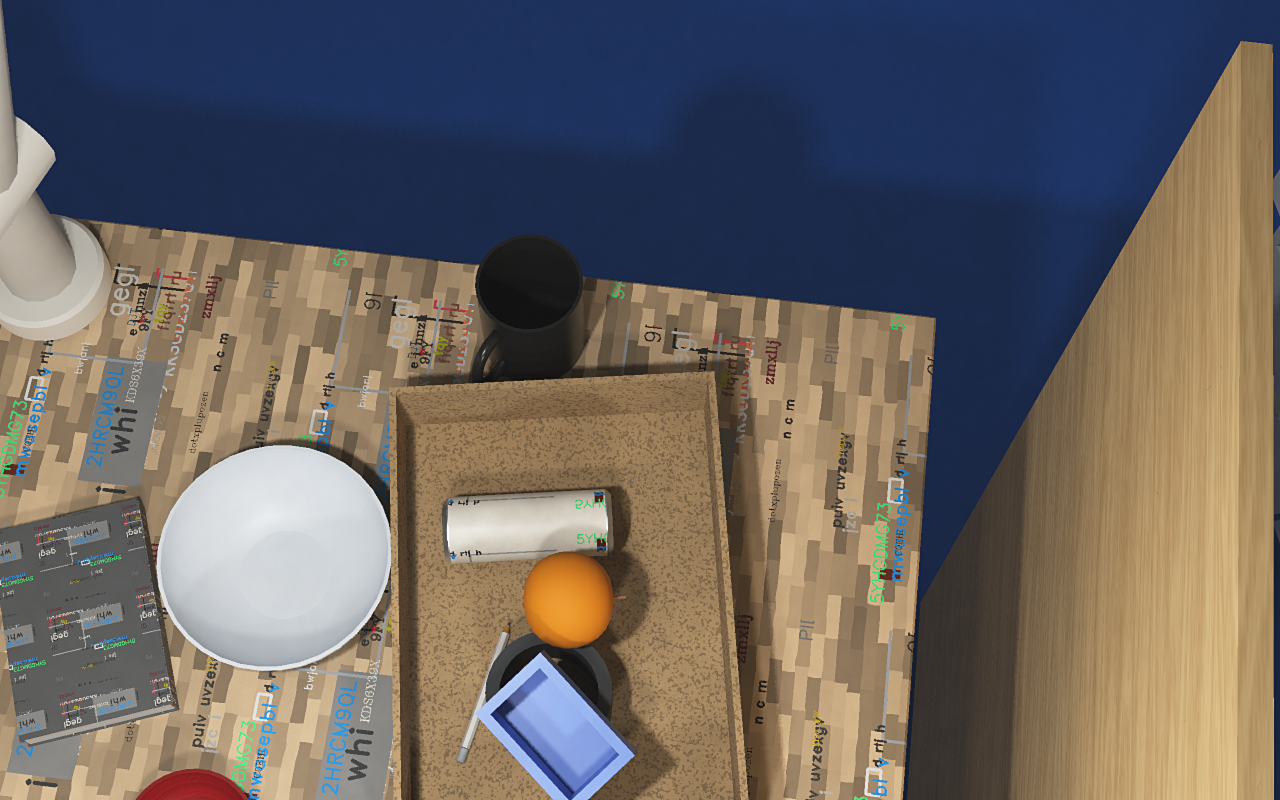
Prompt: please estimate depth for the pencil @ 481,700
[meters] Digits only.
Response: 1.47

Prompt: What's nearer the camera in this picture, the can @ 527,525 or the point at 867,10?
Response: can @ 527,525

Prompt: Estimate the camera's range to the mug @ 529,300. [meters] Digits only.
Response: 1.61

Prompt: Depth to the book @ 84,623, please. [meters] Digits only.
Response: 1.48

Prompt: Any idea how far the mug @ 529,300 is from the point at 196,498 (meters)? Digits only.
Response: 0.32

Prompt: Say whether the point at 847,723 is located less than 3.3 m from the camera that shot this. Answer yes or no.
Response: yes

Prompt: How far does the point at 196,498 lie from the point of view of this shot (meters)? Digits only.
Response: 1.50

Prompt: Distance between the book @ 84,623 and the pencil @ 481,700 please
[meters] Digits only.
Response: 0.32

